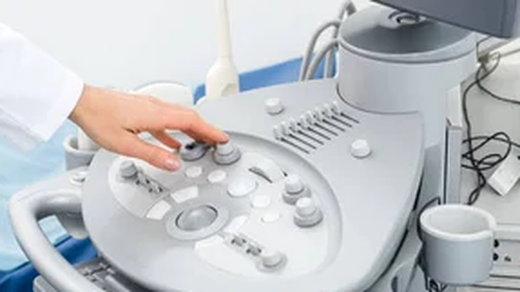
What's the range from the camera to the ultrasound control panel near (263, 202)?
213.4 centimeters

